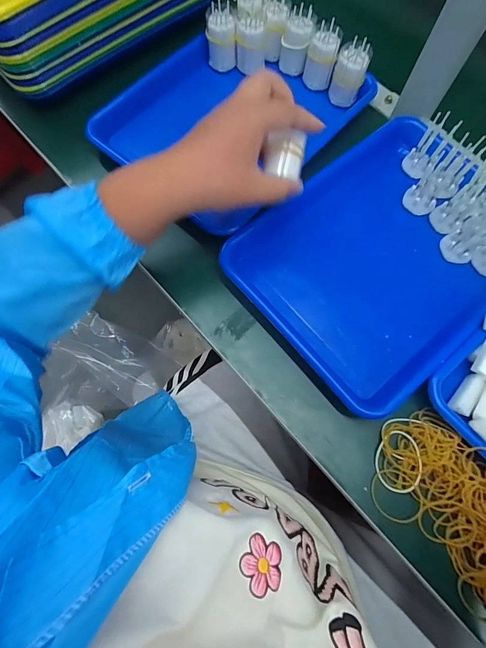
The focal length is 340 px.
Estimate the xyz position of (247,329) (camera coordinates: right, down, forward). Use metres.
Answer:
(0.005, 0.006, 0.377)

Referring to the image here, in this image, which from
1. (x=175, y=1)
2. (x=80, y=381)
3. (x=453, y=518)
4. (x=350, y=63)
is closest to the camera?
(x=453, y=518)

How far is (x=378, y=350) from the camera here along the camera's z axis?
1.228 feet

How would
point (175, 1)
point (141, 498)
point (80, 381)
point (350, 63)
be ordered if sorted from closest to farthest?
point (141, 498) → point (350, 63) → point (175, 1) → point (80, 381)

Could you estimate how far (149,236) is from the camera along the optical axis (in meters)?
0.30

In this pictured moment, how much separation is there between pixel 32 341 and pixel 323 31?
1.630 feet

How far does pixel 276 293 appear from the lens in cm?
39.6

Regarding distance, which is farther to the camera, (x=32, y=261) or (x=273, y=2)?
(x=273, y=2)

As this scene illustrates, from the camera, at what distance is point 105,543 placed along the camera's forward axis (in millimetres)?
164

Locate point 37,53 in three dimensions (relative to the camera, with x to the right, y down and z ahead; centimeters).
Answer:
(-25.3, -33.3, 41.5)

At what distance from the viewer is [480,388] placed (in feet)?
1.10

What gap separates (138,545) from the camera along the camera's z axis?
0.18 metres

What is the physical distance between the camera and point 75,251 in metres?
0.27

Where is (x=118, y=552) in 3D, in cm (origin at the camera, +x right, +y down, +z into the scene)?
(-6.2, 11.4, 16.7)

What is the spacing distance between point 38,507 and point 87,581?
0.146ft

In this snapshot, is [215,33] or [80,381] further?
[80,381]

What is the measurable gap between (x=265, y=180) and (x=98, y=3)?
0.36 m

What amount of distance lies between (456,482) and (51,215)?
0.44 m

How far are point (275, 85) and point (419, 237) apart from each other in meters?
0.24

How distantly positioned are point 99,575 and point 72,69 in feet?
1.91

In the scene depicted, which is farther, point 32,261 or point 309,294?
point 309,294

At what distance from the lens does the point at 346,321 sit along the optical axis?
1.298ft

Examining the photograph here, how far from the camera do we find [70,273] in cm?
28.2
